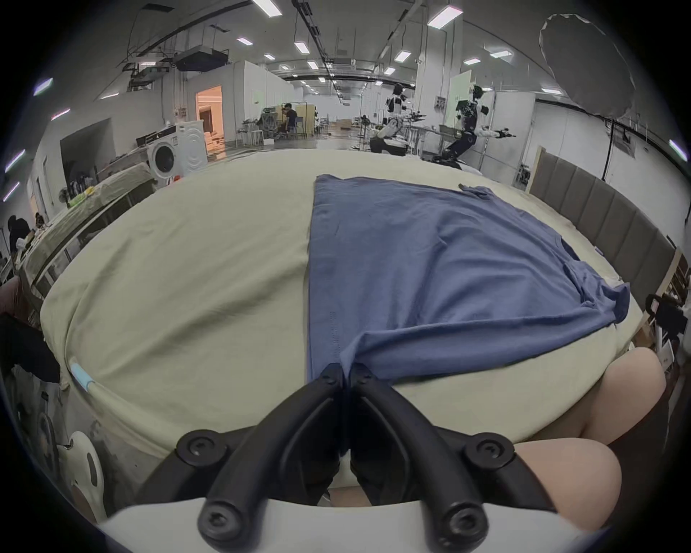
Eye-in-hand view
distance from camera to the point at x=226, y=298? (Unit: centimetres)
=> Around 15.9 cm.
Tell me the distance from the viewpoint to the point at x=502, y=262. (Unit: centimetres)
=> About 22.4 cm from the camera.
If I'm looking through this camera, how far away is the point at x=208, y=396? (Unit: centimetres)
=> Around 9.8 cm.
